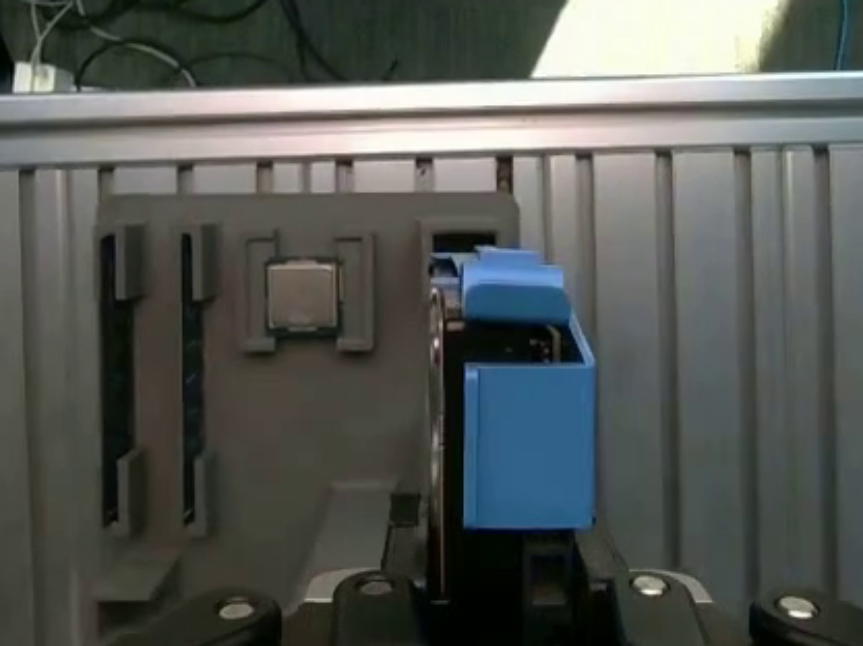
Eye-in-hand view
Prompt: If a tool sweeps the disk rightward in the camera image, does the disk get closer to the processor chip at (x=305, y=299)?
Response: No.

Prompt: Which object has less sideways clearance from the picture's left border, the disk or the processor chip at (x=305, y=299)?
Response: The processor chip.

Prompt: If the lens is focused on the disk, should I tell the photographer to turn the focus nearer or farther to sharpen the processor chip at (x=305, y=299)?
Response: Farther.

